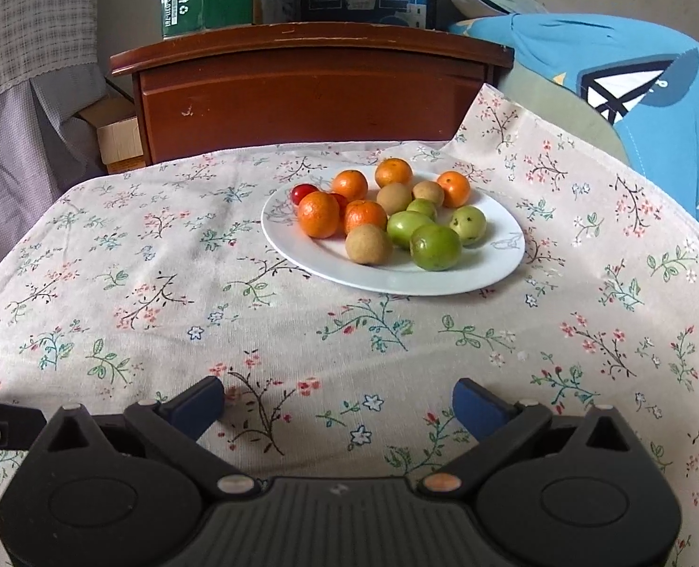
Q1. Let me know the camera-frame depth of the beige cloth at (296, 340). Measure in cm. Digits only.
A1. 17.8

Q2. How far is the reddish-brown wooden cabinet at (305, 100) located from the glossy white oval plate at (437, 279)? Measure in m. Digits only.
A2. 0.292

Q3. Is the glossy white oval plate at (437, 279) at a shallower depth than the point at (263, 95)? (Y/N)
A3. Y.

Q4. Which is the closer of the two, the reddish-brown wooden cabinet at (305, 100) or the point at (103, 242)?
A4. point at (103, 242)

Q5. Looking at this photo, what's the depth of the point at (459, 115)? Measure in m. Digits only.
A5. 0.403

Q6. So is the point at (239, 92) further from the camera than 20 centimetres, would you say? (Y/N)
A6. Y.

